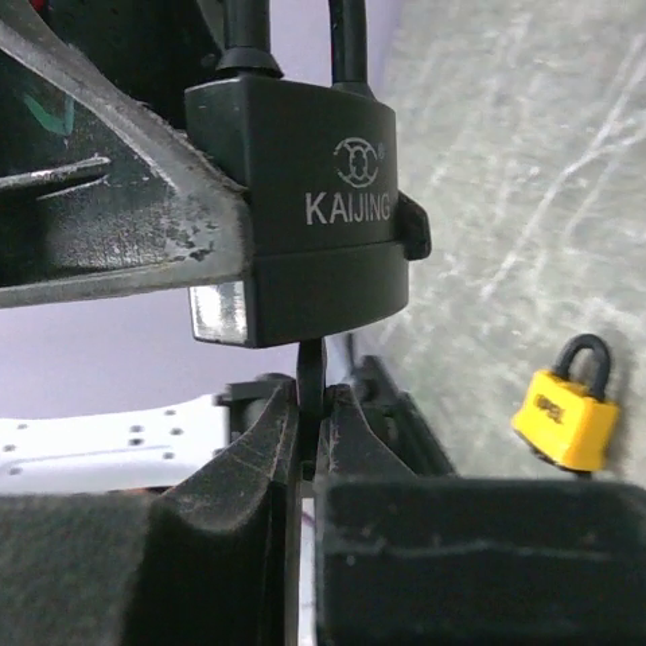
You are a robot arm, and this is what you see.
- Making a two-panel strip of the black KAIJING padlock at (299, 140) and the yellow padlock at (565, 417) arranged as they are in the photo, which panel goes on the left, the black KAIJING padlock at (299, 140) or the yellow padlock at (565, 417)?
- The black KAIJING padlock
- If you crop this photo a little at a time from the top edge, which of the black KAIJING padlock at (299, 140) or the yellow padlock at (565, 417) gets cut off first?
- The black KAIJING padlock
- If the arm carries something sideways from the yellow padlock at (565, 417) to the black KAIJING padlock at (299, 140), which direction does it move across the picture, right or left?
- Left
